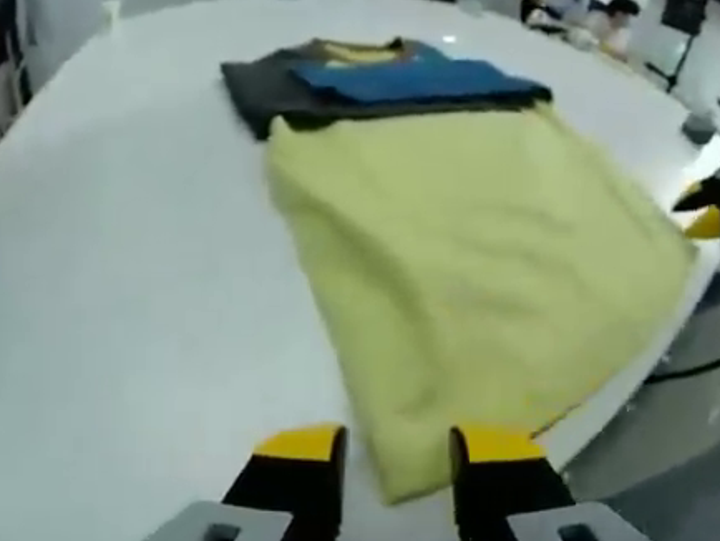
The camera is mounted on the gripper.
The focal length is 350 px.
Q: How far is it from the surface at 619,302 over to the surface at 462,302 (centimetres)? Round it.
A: roughly 12 centimetres
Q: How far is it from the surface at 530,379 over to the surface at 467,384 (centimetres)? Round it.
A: roughly 3 centimetres
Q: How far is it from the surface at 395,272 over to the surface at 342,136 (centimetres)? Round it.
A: roughly 13 centimetres
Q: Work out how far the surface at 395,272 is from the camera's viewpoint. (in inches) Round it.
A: roughly 7 inches
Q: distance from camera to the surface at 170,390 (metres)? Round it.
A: roughly 0.13 metres
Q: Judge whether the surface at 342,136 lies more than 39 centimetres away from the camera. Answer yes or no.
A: no
